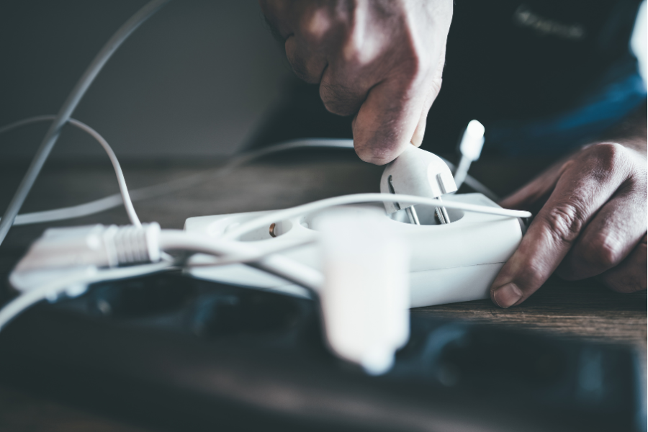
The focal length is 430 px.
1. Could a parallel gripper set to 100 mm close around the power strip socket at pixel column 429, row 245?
Yes.
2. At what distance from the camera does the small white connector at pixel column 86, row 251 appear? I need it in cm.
18 cm or so.
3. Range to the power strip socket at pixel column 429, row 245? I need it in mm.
Somewhere near 253 mm.
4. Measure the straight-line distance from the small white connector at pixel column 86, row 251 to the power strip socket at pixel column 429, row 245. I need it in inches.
They're about 7 in apart.
